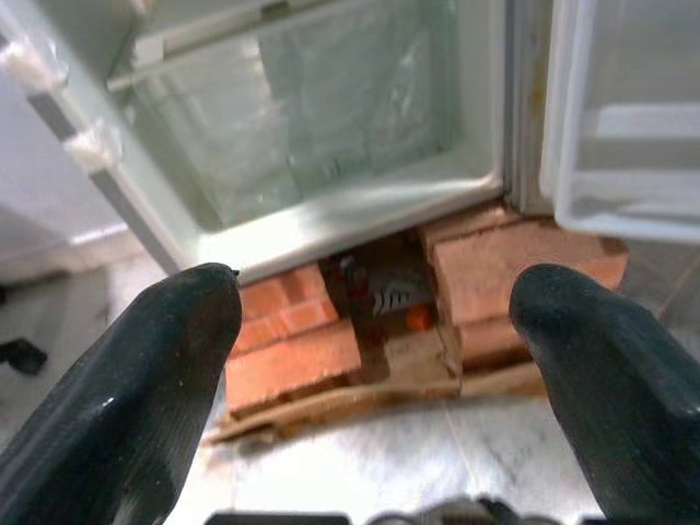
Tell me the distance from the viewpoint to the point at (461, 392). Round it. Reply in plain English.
The distance from the camera to the point at (461, 392) comes out to 60 centimeters.
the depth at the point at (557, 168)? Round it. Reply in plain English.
In camera coordinates, the point at (557, 168) has a depth of 40 centimeters.
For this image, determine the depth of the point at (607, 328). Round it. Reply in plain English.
The depth of the point at (607, 328) is 7 centimeters.
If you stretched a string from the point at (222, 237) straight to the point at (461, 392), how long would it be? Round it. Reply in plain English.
The direct distance between the point at (222, 237) and the point at (461, 392) works out to 39 centimeters.
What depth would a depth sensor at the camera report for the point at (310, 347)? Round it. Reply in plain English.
The camera sees the point at (310, 347) at a depth of 67 centimeters.
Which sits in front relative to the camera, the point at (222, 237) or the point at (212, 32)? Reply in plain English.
Measured from the camera, the closer of the point at (222, 237) and the point at (212, 32) is the point at (212, 32).
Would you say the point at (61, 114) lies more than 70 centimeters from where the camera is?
no
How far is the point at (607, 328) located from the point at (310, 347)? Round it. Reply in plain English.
The segment joining the point at (607, 328) and the point at (310, 347) has a length of 62 centimeters.
